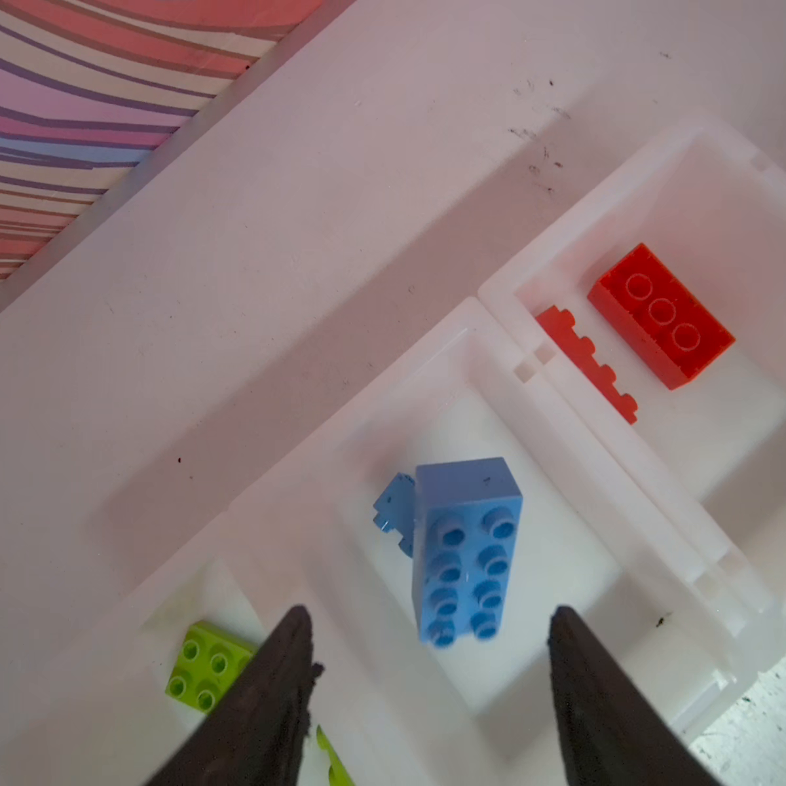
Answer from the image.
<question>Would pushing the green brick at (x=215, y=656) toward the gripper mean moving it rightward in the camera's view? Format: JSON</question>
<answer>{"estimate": "yes"}</answer>
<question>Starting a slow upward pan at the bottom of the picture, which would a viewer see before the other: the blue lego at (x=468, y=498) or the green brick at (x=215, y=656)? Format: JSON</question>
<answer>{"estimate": "the green brick"}</answer>
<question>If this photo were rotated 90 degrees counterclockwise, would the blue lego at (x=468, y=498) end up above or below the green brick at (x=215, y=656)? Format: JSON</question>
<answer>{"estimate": "above"}</answer>
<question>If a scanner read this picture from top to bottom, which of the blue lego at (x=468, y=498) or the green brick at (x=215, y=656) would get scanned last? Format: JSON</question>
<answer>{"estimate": "the green brick"}</answer>
